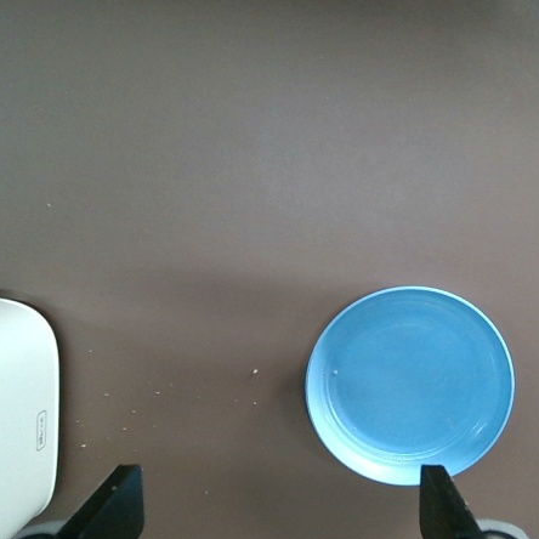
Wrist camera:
Input: Relative to my gripper, is the blue plate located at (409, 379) on the left or the right?
Output: right
Input: What is the remaining forward travel for the fingers to reach the blue plate? In m, please.
Output: 0.300 meters
